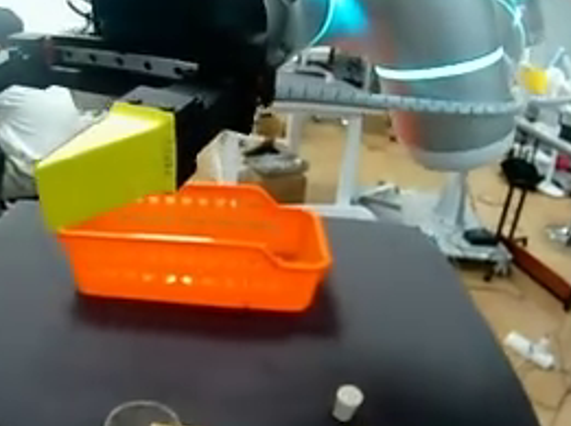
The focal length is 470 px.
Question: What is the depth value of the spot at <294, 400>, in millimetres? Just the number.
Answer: 389

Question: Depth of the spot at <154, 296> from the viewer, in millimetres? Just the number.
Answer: 489

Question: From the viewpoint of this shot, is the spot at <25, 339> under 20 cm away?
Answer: No

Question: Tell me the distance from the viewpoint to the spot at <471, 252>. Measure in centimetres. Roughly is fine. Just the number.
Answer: 224

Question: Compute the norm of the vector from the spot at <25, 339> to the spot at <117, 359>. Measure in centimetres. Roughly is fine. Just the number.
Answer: 10

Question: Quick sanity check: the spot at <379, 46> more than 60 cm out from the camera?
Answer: No

